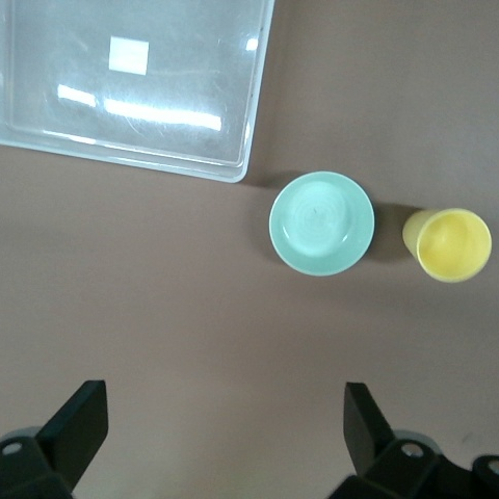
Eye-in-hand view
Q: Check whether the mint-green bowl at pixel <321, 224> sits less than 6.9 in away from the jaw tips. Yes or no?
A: no
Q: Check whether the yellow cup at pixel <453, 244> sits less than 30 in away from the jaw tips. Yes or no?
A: yes
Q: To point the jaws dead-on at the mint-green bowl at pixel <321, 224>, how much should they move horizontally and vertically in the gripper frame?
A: right 3.9 in; up 2.7 in
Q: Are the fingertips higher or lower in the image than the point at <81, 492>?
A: higher
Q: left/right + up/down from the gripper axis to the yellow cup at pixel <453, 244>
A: right 9.7 in; up 1.8 in
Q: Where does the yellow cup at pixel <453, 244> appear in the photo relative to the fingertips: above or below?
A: above
